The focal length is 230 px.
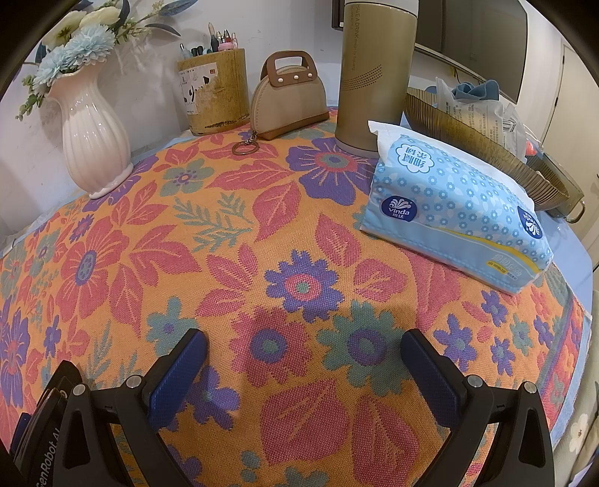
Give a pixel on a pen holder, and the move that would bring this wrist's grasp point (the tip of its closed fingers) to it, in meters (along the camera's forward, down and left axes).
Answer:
[213, 93], offset (0.090, -0.256, 0.114)

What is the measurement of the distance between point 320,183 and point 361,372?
149 millimetres

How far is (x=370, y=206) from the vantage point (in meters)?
0.132

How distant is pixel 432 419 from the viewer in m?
0.085

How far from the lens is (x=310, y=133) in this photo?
0.254 metres

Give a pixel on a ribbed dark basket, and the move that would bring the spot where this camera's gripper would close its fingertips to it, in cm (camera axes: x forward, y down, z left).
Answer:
(483, 150), offset (0.4, -13.5, -15.2)

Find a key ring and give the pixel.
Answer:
(243, 146)

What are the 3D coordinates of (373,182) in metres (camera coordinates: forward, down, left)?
(0.117, -0.046, -0.039)

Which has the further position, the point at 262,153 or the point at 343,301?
the point at 262,153

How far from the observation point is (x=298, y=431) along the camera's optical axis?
0.087 meters

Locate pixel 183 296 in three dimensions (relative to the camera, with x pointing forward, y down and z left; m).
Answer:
(0.125, 0.017, 0.071)

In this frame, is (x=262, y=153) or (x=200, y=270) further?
(x=262, y=153)

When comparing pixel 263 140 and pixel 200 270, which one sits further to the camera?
pixel 263 140

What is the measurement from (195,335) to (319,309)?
6.5cm

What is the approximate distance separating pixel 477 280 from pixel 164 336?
20.3 cm

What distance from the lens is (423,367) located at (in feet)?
0.268

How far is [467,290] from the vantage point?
0.125 m

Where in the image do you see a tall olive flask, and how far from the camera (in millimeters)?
[374,75], 149 millimeters

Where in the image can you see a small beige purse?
(288, 100)

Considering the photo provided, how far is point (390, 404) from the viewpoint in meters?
0.092

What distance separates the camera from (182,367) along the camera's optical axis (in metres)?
0.080

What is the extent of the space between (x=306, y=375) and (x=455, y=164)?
0.140m
